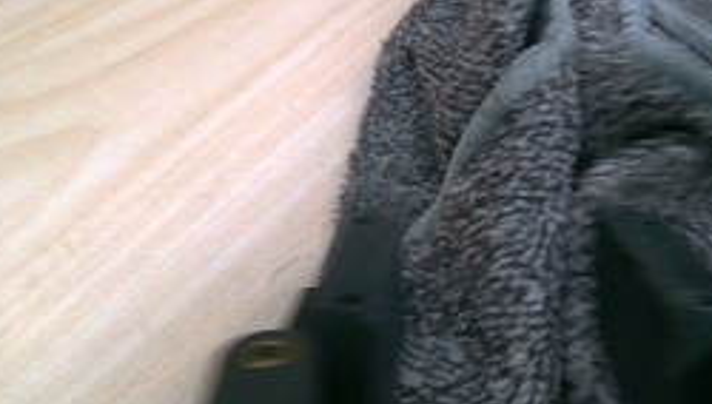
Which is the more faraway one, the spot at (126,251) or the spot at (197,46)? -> the spot at (197,46)
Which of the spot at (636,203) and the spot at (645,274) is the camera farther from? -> the spot at (636,203)
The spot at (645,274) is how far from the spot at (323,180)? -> 9.5 cm
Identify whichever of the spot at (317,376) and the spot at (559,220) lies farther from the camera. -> the spot at (559,220)
